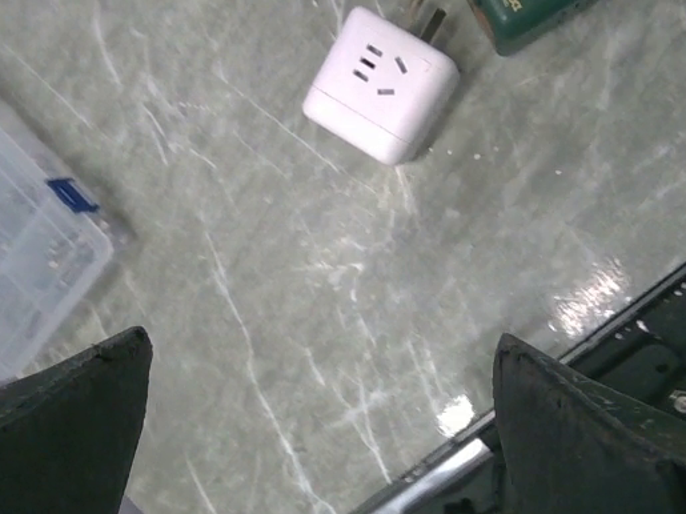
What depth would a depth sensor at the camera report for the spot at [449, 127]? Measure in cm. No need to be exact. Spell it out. Thirty-two centimetres.
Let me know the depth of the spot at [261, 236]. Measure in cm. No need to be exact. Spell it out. Thirty-six centimetres.
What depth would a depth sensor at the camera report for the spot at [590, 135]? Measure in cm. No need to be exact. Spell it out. Thirty-one centimetres.
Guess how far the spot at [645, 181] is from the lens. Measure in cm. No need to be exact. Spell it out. Thirty centimetres.
